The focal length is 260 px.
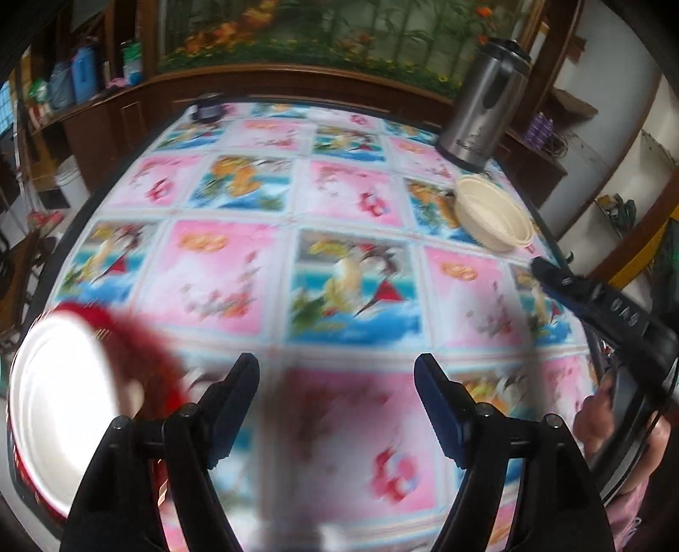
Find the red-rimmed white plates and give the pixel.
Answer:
(59, 407)

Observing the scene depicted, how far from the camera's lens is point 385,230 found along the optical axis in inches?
11.73

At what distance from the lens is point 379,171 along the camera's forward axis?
0.37m

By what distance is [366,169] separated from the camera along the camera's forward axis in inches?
14.45

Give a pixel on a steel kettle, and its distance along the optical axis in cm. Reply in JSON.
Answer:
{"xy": [484, 101], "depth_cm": 31.8}

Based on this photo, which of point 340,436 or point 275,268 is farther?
point 275,268

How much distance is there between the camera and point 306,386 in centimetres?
19.2

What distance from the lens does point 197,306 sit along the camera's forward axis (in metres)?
0.21

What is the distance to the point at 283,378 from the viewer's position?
0.19 meters

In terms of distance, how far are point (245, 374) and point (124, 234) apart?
0.27 m

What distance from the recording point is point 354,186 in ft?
1.10

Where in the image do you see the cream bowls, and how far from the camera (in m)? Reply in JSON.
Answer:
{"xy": [494, 216], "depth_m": 0.363}

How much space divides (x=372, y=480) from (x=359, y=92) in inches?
51.53

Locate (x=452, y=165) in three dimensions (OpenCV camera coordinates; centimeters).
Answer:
(23.6, -24.9, 45.3)

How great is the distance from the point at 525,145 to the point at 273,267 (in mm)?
1483

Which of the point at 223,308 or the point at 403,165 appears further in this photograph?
the point at 403,165

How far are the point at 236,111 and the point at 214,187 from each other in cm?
28.7

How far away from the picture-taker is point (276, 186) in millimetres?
310

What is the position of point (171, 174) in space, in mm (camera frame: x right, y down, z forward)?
(-238, -164, 297)

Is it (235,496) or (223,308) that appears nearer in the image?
(235,496)
